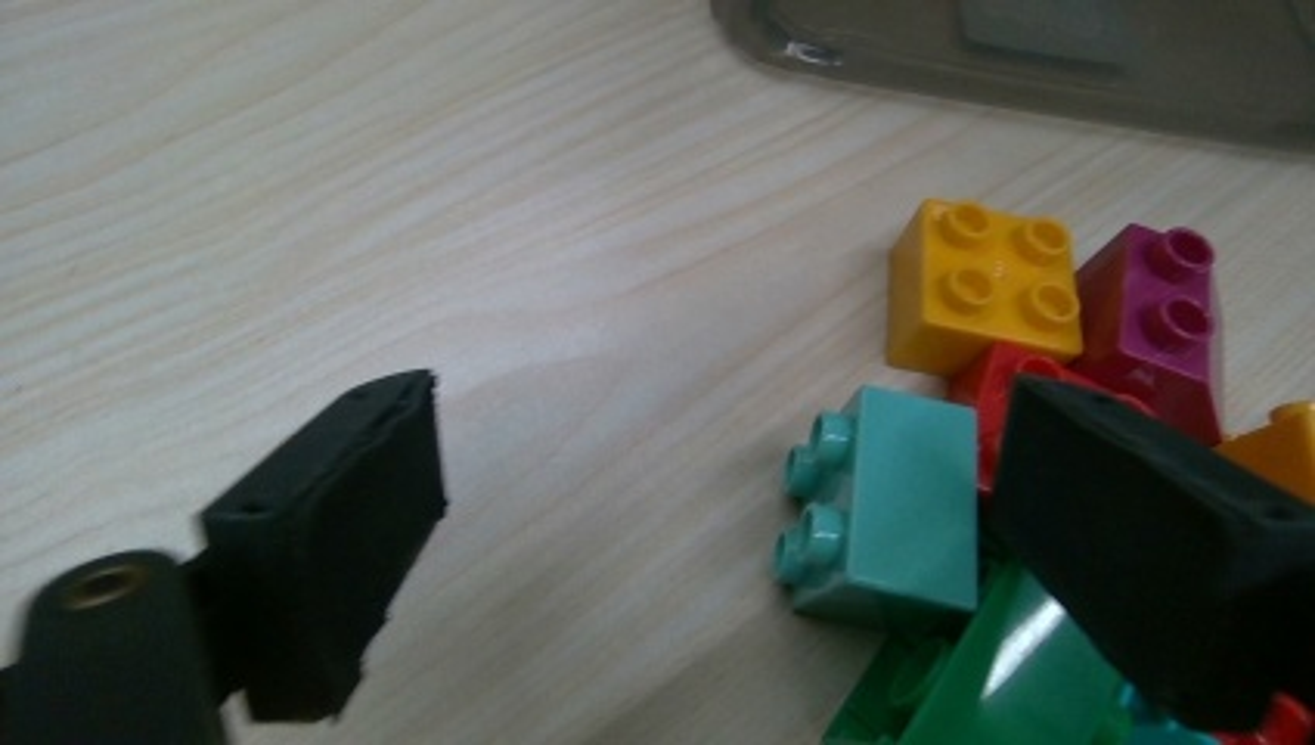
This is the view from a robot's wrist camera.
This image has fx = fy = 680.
<question>How far does the camera sit from the magenta brick at [1161, 318]?
a) 0.054 m
b) 0.117 m
c) 0.025 m</question>
<answer>b) 0.117 m</answer>
<question>Give me the width of the teal brick at [888, 504], please.
a) 0.026 m
b) 0.049 m
c) 0.007 m
d) 0.014 m</question>
<answer>a) 0.026 m</answer>
<question>Please tell me how long the teal brick at [888, 504] is.
a) 0.039 m
b) 0.019 m</question>
<answer>a) 0.039 m</answer>
<question>Please identify which of the green brick at [994, 665] and the yellow brick at [981, 284] is nearest the camera.
a) the green brick
b) the yellow brick</question>
<answer>a) the green brick</answer>
